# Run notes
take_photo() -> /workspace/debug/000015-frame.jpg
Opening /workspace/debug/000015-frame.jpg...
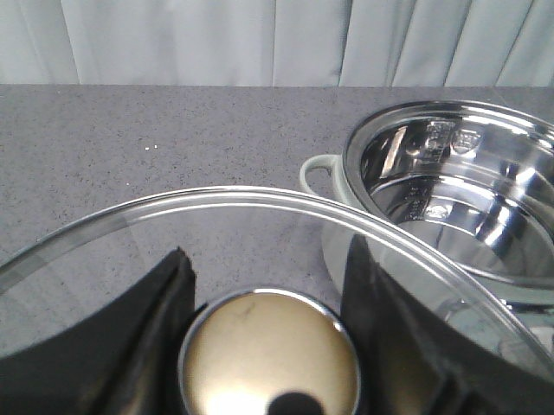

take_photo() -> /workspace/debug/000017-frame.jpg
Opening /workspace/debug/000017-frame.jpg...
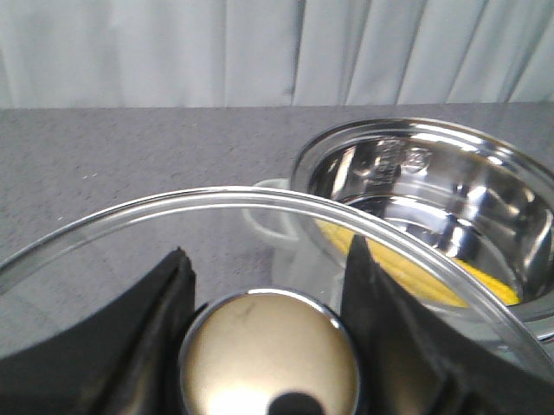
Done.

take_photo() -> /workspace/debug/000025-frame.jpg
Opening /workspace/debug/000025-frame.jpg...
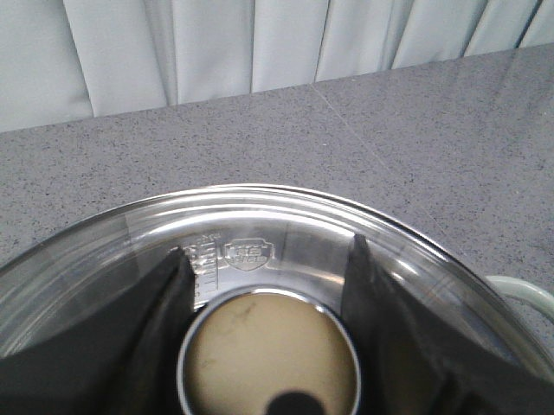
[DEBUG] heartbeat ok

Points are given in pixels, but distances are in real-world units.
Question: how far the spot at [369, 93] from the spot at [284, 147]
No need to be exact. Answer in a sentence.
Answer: The Euclidean distance from the spot at [369, 93] to the spot at [284, 147] measures 173 mm.

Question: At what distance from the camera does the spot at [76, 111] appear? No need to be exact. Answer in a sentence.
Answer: The distance between the lens and the spot at [76, 111] is 465 mm.

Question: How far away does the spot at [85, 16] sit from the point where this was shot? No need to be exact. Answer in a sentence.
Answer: The camera sees the spot at [85, 16] at a depth of 397 mm.

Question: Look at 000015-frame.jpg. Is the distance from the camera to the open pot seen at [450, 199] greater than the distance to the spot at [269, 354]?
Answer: yep

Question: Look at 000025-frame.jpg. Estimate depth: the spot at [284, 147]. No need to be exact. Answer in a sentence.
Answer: In camera coordinates, the spot at [284, 147] has a depth of 465 mm.

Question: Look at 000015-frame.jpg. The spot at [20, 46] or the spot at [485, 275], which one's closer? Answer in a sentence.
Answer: Of the spot at [485, 275] and the spot at [20, 46], the shallower in depth is the spot at [485, 275].

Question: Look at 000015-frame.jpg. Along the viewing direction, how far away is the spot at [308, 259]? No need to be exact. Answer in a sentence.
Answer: The z-distance from the camera to the spot at [308, 259] is 435 mm.

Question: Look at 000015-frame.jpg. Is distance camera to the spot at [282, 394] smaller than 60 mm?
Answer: nope

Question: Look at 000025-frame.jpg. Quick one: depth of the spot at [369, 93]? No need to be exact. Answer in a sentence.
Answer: By my estimate, the spot at [369, 93] is 566 mm from the camera.

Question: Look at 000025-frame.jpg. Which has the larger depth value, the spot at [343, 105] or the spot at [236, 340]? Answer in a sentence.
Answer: For the spot at [343, 105] versus the spot at [236, 340], the deeper object is the spot at [343, 105].

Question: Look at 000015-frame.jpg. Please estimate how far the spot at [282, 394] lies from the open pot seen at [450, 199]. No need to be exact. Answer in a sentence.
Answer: The estimated distance from the open pot seen at [450, 199] to the spot at [282, 394] is 416 mm.

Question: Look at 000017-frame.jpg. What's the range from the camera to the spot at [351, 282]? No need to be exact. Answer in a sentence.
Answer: The depth of the spot at [351, 282] is 122 mm.

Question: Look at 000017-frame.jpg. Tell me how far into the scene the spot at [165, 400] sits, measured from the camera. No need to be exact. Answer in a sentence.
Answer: Seen from the camera, the spot at [165, 400] lies at a depth of 93 mm.

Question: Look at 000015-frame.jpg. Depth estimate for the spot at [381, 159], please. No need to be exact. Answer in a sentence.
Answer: From the lens, the spot at [381, 159] is about 421 mm away.

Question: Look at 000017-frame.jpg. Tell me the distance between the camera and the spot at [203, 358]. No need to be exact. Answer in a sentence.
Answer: The spot at [203, 358] has a depth from the camera of 92 mm.

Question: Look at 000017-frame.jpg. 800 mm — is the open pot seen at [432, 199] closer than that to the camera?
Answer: yep

